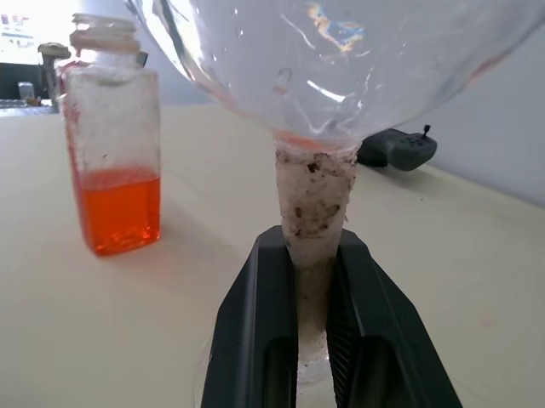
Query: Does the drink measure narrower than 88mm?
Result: yes
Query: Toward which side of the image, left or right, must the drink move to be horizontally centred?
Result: right
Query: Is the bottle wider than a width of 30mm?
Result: yes
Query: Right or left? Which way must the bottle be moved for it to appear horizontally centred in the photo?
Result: right
